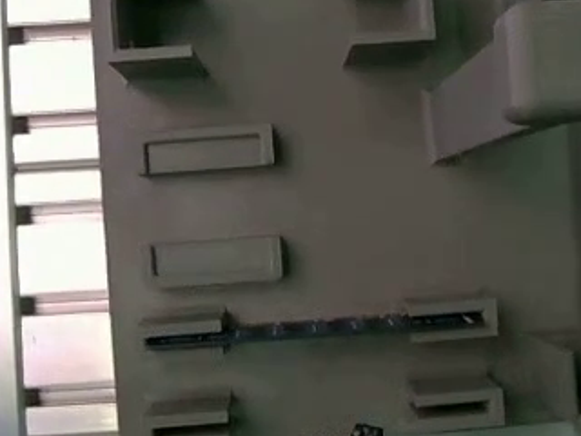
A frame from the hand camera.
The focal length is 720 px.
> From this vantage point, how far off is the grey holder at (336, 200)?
31.0 centimetres
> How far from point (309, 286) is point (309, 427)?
6.1 centimetres
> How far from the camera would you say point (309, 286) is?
31.1 centimetres
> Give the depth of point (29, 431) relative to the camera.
31.6 centimetres
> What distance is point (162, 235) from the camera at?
31.0 centimetres
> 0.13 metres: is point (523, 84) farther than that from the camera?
yes
